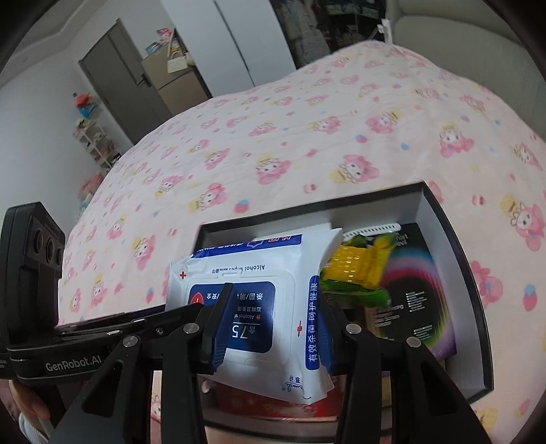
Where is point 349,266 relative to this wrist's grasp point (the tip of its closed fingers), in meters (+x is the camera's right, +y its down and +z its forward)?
(0.077, -0.004, 0.069)

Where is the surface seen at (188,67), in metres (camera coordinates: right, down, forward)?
(-0.712, -1.452, 1.303)

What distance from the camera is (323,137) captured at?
45.1cm

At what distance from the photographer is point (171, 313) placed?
0.366 feet

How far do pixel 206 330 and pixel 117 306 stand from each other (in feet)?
1.44

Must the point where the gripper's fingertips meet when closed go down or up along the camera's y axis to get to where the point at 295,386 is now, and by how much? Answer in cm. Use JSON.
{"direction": "down", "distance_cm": 4.3}

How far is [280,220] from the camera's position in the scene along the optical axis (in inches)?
9.87

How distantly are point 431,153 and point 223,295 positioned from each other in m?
0.41

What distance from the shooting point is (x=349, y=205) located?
0.23 meters

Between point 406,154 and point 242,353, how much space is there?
16.34 inches

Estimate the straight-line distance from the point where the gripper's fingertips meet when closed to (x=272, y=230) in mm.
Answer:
139

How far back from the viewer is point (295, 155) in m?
0.45

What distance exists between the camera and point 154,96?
183.1 centimetres

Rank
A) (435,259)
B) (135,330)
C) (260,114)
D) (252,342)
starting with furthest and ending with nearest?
(260,114) → (435,259) → (252,342) → (135,330)

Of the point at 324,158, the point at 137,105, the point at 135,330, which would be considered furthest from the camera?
the point at 137,105

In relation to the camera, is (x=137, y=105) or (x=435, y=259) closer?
(x=435, y=259)

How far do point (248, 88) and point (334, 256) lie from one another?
1.82m

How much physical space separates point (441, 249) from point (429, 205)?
53 millimetres

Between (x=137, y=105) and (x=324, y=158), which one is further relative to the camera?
(x=137, y=105)

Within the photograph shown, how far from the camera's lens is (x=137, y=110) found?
6.356ft

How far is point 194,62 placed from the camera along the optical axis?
4.146 ft

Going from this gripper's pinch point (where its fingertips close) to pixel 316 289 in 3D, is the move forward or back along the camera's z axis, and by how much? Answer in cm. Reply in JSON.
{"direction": "back", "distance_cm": 2.8}

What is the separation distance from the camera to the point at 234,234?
275 millimetres

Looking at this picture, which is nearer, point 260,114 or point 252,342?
point 252,342

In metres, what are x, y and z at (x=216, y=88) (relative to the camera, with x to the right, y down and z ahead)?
(-0.474, -1.267, 1.478)

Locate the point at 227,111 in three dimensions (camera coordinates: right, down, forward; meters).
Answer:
(-0.184, -0.521, 0.780)

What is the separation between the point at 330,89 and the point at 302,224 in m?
0.64
